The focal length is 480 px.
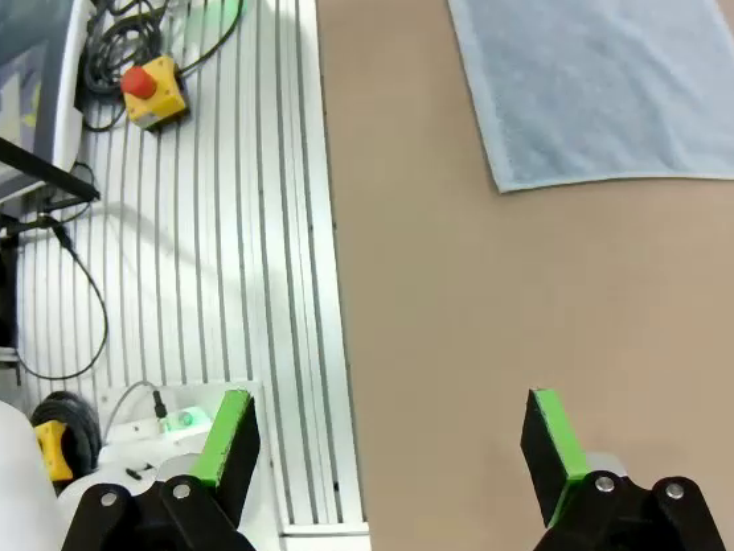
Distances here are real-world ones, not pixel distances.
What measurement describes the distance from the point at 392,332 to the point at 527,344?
0.115 metres

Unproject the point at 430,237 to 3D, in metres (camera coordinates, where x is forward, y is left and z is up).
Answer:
(0.409, -0.055, 0.033)

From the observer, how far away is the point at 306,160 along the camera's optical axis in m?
0.580

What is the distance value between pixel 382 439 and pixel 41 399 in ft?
1.764

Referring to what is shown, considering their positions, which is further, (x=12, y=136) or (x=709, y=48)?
(x=12, y=136)

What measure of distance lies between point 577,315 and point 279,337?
331 millimetres

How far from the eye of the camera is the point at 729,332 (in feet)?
1.183

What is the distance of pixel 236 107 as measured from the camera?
1.981 ft

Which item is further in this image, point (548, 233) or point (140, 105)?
point (140, 105)

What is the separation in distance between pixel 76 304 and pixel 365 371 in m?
0.462

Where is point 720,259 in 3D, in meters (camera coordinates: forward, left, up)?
(0.371, -0.337, 0.014)

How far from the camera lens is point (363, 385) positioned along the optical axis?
1.308 ft

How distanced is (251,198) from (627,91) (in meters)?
0.448

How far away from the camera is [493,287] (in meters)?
0.396

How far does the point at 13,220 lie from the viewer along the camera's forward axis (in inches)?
24.13

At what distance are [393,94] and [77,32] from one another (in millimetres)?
579

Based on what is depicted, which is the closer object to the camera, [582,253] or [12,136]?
[582,253]

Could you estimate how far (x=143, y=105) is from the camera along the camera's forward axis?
0.559 metres

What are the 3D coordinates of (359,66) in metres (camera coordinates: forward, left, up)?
(0.441, 0.008, 0.205)

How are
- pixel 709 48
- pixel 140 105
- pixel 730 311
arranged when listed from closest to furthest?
pixel 730 311, pixel 709 48, pixel 140 105

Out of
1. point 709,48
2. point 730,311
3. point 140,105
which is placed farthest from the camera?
point 140,105

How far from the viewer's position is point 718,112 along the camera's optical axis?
0.388m

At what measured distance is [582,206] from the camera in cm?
39.6
